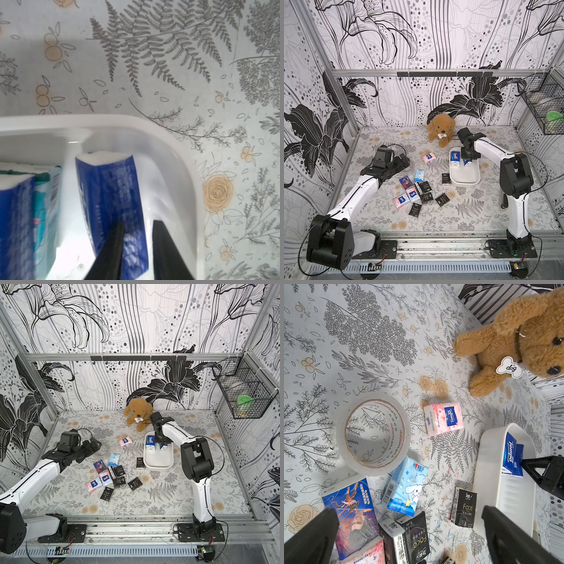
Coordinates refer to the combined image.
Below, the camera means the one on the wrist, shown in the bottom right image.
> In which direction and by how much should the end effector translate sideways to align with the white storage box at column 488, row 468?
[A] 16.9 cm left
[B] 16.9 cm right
B
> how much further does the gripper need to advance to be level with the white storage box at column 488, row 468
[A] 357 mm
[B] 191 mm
B
